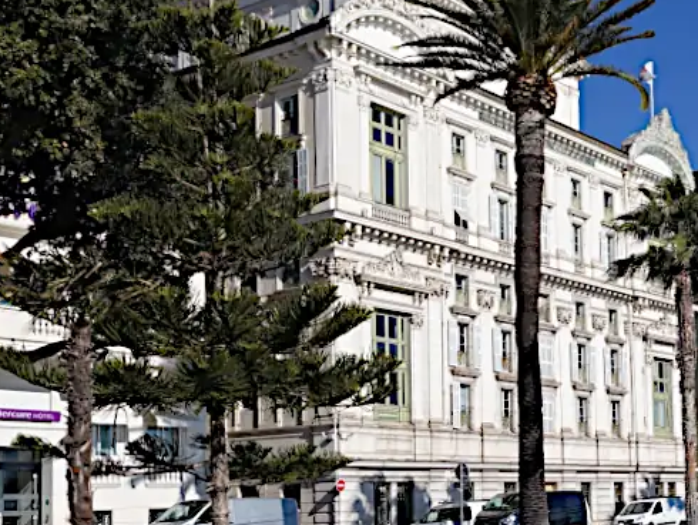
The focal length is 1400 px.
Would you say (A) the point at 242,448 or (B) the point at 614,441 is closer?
(A) the point at 242,448

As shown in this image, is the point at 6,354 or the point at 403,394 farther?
the point at 403,394

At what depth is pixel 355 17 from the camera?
48.4 metres

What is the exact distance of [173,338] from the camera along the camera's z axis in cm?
1983

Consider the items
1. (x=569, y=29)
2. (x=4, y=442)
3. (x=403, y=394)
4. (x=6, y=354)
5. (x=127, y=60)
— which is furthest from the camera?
(x=403, y=394)

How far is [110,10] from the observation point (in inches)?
872

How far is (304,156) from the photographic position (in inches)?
1886

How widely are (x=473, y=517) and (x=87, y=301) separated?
2927 centimetres

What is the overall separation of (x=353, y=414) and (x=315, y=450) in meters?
24.3

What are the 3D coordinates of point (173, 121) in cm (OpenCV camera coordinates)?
(-240, -192, 1926)

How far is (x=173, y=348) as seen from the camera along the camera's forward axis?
64.6 feet

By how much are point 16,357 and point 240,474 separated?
370 centimetres

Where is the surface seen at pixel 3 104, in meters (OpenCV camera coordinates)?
(-5.30, -2.43, 21.85)

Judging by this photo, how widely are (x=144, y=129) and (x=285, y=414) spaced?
29884 millimetres

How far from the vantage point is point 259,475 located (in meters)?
21.0

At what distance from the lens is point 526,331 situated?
31883 mm

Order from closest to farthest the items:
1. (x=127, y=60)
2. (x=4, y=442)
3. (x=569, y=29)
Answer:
(x=127, y=60) → (x=569, y=29) → (x=4, y=442)

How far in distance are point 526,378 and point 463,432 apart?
794 inches

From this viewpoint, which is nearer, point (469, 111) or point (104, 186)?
point (104, 186)

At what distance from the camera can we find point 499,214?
5581 cm

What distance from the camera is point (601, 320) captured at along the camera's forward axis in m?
60.7

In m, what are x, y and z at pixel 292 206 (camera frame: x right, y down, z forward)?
(-0.79, -0.80, 19.96)

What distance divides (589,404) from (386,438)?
15.1 m
